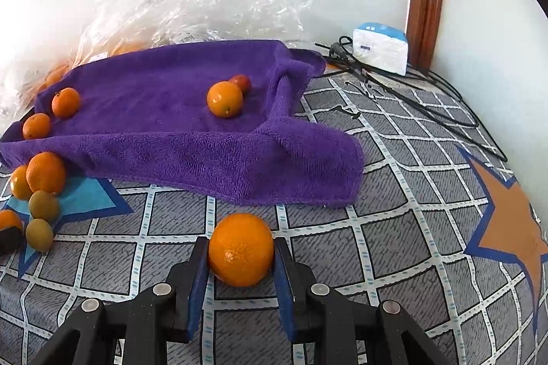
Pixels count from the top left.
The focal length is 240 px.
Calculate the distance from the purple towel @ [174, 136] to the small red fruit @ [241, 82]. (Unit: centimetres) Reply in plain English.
The direct distance between the purple towel @ [174, 136] and the small red fruit @ [241, 82] works out to 10.7 cm.
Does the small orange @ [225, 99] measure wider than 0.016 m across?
yes
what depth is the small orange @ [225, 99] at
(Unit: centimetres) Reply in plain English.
In this image, the depth of the small orange @ [225, 99] is roughly 18.8 cm.
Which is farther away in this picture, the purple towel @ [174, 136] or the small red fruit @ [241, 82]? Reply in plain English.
Seen from the camera, of the purple towel @ [174, 136] and the small red fruit @ [241, 82] the further one is the small red fruit.
